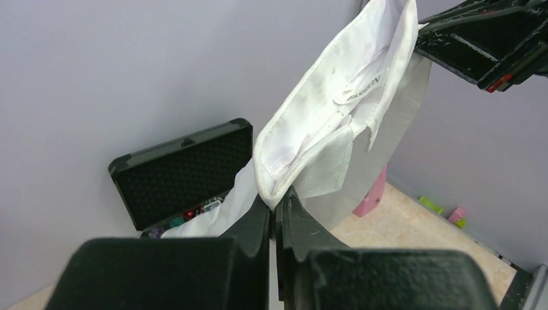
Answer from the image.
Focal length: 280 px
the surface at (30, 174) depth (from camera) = 49.6cm
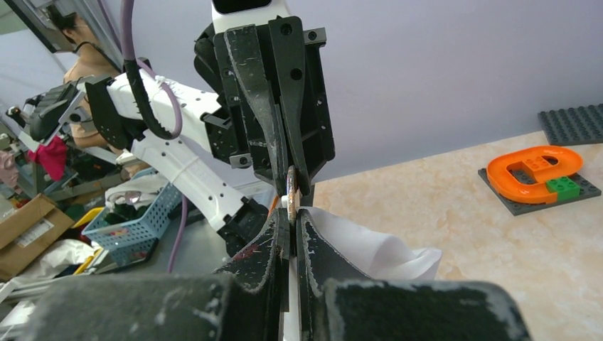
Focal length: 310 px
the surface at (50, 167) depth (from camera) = 242.7cm
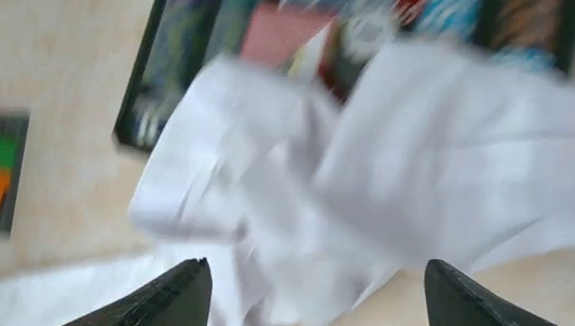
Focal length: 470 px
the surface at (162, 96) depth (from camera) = 38.3cm
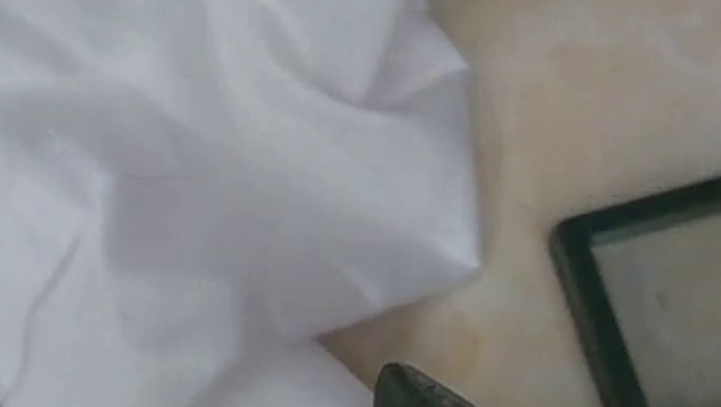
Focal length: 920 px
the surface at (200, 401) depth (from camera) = 24.3cm
